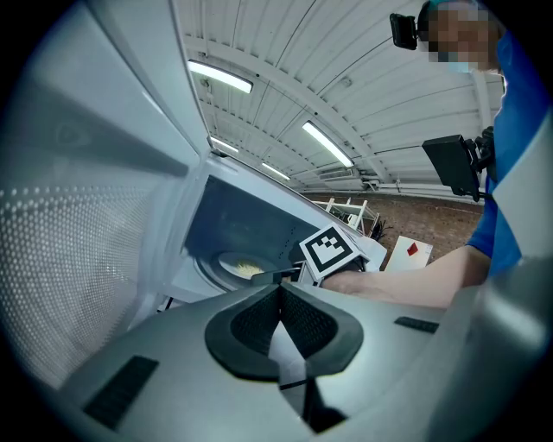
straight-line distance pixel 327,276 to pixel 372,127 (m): 2.52
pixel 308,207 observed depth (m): 0.22
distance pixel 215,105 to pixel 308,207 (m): 4.05
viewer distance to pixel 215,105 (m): 2.51
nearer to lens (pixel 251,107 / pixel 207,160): pixel 207,160
